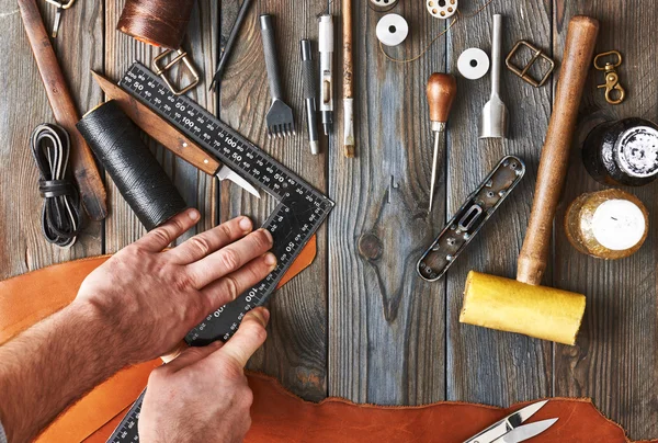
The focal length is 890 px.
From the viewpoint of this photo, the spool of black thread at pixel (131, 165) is 28 in away.
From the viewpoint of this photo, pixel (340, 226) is 29 in away.
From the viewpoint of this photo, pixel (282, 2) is 29 in away.
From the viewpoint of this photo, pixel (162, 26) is 28 in away.
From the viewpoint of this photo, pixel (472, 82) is 29 in away.
